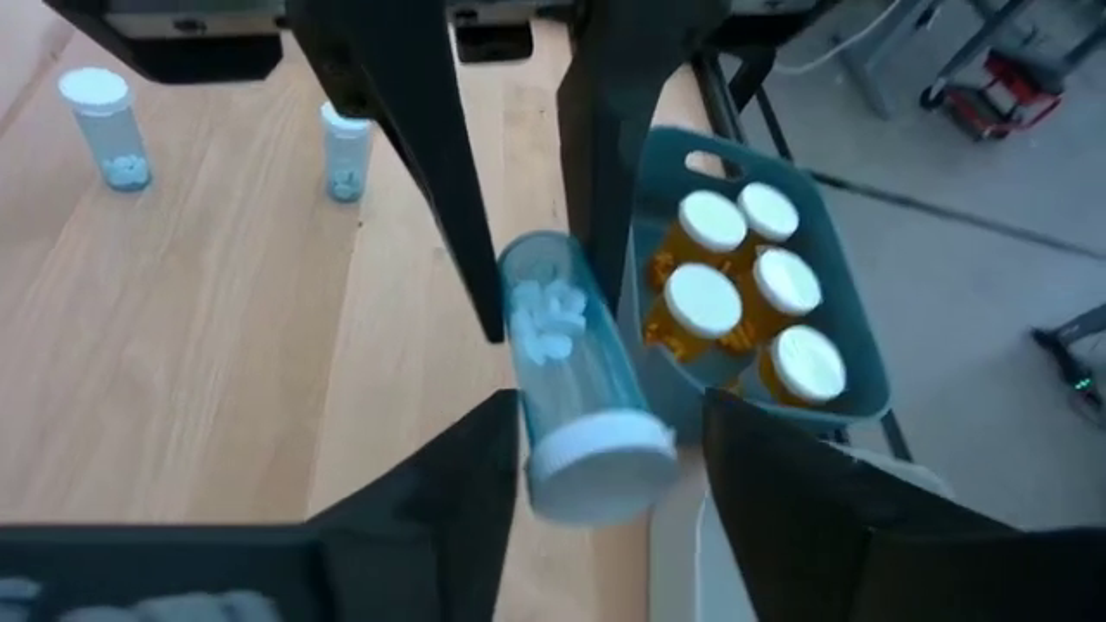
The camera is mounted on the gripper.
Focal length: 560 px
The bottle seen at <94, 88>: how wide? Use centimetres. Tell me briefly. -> About 2.7 cm.
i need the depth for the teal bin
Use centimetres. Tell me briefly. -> The depth is 27.5 cm.
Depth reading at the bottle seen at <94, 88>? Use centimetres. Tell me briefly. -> Roughly 26.5 cm.
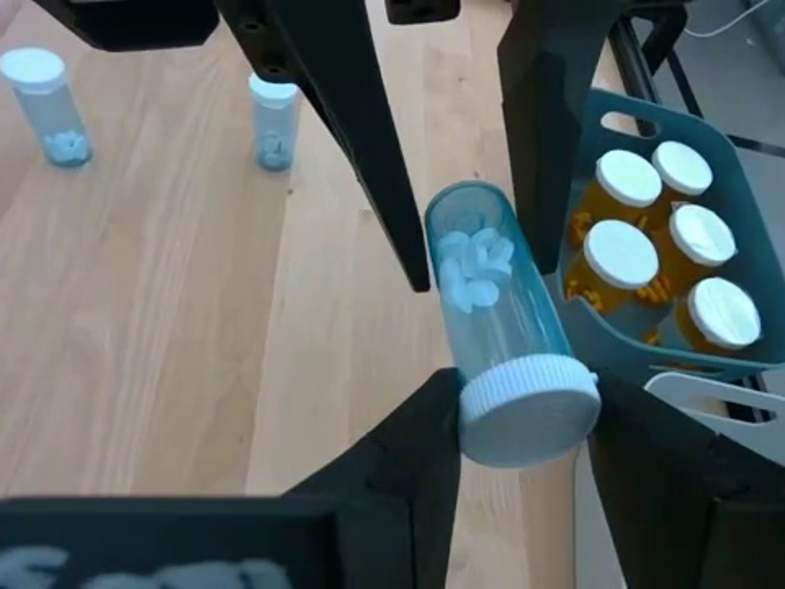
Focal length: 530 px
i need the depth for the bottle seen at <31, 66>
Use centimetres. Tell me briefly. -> The depth is 26.3 cm.
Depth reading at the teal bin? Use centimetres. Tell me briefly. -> Roughly 26.7 cm.
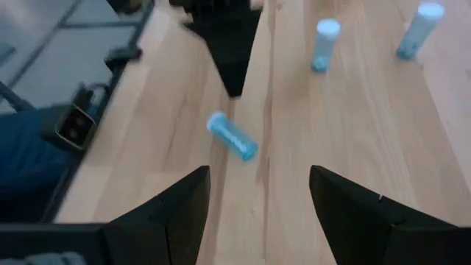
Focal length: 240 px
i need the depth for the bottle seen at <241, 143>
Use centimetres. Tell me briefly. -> The depth is 26.0 cm.
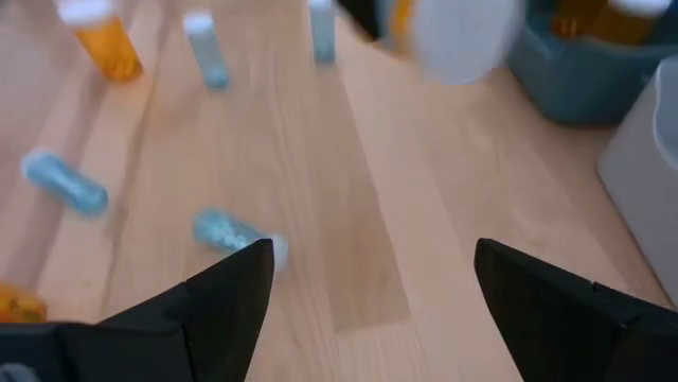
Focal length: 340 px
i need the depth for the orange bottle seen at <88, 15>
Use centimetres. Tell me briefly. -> The depth is 30.1 cm.
